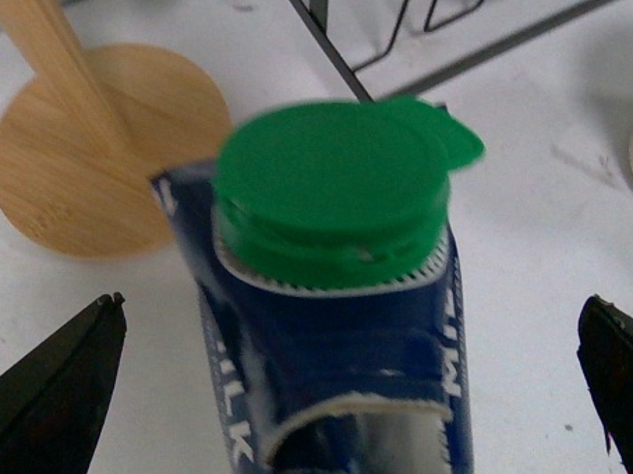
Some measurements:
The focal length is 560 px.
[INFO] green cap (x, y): <333, 188>
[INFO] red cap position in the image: red cap not found
